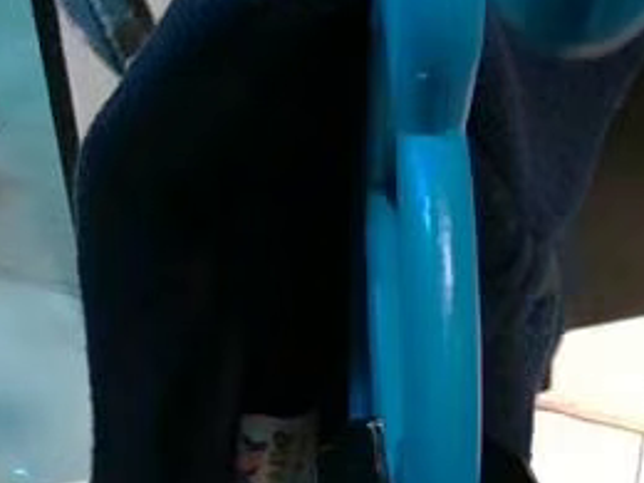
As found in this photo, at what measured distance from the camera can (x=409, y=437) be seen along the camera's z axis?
7.6 cm

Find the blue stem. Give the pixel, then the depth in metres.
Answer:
(427,310), 0.076 metres

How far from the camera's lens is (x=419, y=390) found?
0.076 meters

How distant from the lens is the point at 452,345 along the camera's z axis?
76 mm

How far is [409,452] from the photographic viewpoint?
7.6cm

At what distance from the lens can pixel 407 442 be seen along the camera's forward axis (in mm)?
76

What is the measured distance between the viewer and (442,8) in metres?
0.077

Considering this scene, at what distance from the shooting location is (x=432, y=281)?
0.249ft

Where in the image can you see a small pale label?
(258, 464)

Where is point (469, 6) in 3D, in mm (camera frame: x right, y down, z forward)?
(11, -18, 77)

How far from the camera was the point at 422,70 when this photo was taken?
0.081 metres
